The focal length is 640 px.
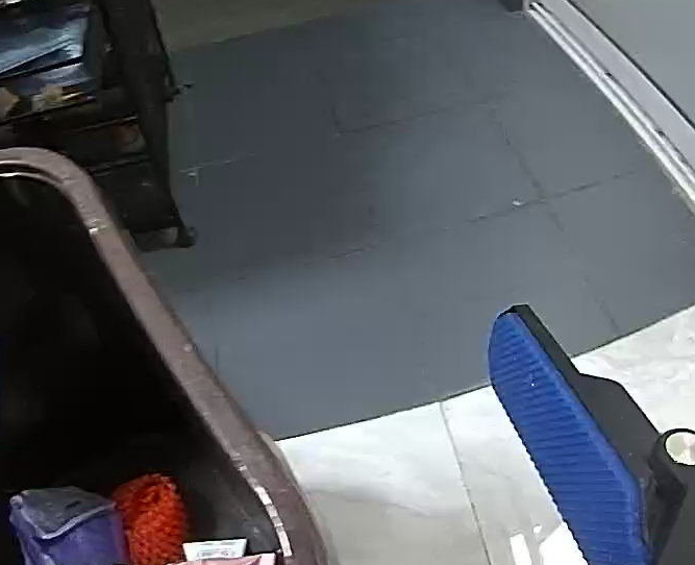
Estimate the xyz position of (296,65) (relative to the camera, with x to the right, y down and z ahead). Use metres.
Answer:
(-0.113, -0.500, 1.419)

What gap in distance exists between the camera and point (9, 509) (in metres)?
0.407

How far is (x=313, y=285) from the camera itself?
3.383 ft

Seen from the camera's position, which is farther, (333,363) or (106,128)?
(333,363)

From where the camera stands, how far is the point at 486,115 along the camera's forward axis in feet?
4.095

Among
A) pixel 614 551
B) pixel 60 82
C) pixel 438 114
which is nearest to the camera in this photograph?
pixel 614 551

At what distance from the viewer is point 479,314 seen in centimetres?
97.3

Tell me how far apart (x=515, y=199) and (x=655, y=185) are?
277 millimetres

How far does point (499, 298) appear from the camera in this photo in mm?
985

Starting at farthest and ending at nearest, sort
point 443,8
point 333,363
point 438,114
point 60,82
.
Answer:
point 443,8 → point 438,114 → point 333,363 → point 60,82

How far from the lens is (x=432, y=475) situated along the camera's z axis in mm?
816

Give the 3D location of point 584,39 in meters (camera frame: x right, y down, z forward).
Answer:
(0.548, -0.511, 1.298)

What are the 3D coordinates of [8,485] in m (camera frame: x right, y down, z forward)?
(-0.245, 0.167, 0.424)

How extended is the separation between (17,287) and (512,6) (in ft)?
4.776

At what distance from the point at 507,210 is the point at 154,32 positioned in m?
0.759

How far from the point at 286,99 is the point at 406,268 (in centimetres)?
52.9

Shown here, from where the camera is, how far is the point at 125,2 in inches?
33.74

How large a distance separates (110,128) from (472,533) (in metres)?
0.726

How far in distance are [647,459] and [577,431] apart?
0.012 meters

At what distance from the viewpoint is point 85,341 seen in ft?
1.229

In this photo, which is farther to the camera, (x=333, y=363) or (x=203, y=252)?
(x=203, y=252)

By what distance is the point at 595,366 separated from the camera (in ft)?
2.928

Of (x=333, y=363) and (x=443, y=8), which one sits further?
(x=443, y=8)
